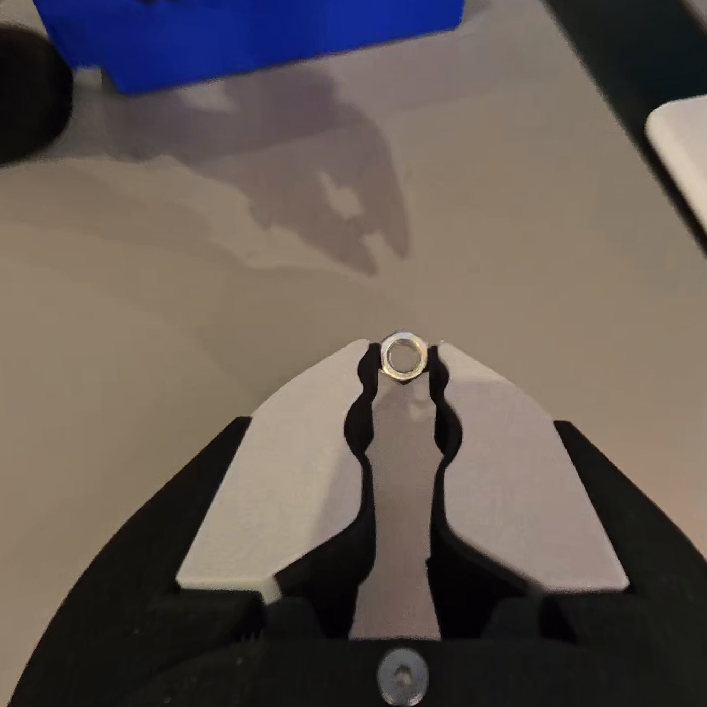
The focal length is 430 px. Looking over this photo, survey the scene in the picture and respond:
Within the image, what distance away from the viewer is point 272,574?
0.063 m

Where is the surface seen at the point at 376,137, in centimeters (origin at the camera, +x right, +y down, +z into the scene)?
(2.0, -15.3, 31.6)

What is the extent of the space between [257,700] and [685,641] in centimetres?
5.4

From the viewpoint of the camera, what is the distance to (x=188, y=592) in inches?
2.46

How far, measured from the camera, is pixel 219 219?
29.8 centimetres

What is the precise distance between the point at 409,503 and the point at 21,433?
0.209 m

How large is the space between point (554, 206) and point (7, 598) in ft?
1.213

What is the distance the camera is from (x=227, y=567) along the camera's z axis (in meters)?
0.065

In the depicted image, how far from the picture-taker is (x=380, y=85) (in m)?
0.337

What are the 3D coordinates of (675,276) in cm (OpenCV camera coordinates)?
(20.4, -4.8, 24.8)

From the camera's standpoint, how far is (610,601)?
54 mm

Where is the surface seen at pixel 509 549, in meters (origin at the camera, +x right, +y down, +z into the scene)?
(0.025, 0.031, 0.062)

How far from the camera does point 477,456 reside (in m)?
0.081

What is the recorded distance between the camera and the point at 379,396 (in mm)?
237

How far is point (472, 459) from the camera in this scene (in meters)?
0.080

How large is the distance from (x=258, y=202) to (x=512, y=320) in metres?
0.183

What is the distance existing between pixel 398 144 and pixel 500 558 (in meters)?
0.307
